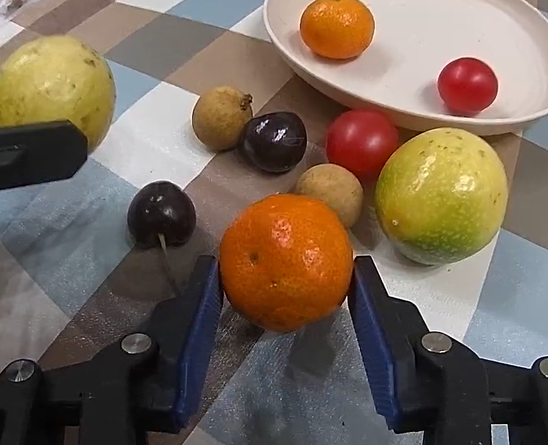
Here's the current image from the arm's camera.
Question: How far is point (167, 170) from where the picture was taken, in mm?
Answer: 198

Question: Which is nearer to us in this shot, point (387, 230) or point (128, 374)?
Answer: point (128, 374)

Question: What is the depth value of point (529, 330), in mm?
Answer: 141

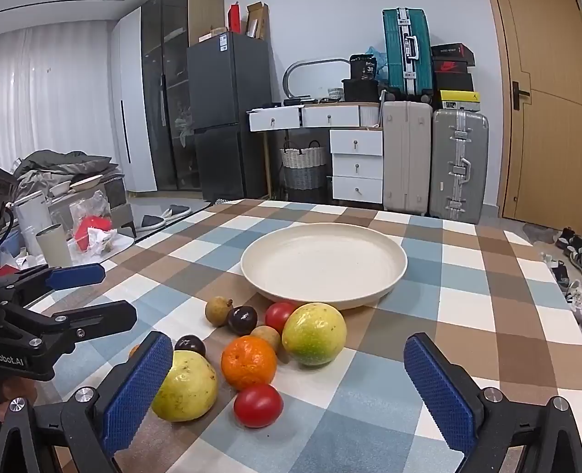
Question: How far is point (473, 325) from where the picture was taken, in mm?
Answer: 244

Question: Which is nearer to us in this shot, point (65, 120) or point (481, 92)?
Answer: point (481, 92)

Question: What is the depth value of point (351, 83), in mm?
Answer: 1755

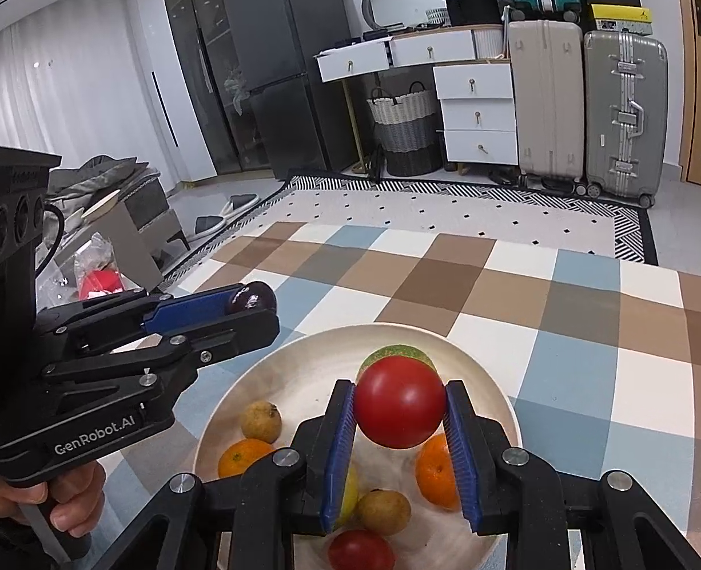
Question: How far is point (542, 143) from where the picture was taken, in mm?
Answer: 1383

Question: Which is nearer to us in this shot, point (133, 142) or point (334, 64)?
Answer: point (334, 64)

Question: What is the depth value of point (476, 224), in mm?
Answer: 1351

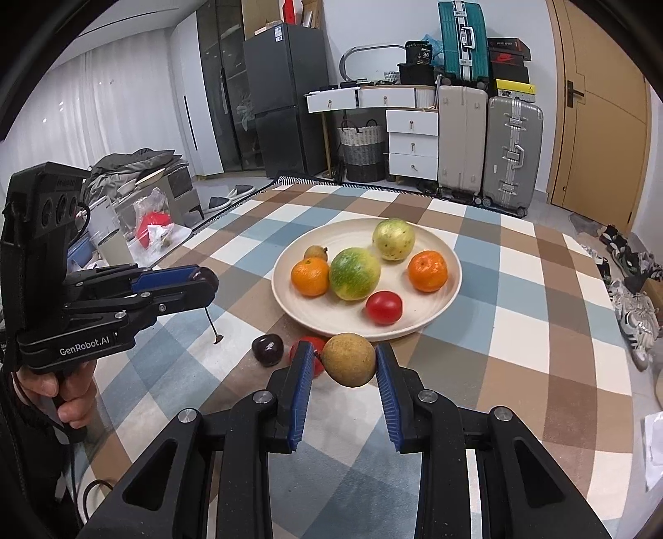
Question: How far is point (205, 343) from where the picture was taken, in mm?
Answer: 253

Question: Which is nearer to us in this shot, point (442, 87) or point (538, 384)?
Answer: point (538, 384)

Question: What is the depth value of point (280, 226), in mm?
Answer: 451

